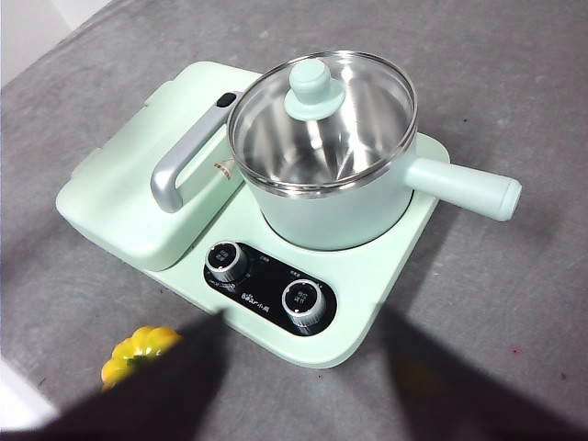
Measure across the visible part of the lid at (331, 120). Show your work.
Real span ≈ 15.6 cm
Edges: (232, 148), (415, 98)
Span in the image = √((415 - 232)² + (148 - 98)²) = 190 px
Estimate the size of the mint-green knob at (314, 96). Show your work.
Real span ≈ 4.4 cm
Edges: (310, 120), (322, 61)
Span in the image = √((322 - 310)² + (120 - 61)²) = 60 px
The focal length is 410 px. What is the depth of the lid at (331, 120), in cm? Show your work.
Depth = focal length · real span / span in the image = 410 · 15.6 / 190 = 33.7 cm
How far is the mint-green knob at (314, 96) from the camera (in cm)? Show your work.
Depth = focal length · real span / span in the image = 410 · 4.4 / 60 = 30.1 cm
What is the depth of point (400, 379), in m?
0.107
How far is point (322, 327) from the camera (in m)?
0.330
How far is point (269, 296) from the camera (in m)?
0.356
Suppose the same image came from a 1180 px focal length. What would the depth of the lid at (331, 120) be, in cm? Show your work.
Depth = focal length · real span / span in the image = 1180 · 15.6 / 190 = 96.9 cm
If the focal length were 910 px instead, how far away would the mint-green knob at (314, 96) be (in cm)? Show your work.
Depth = focal length · real span / span in the image = 910 · 4.4 / 60 = 66.7 cm
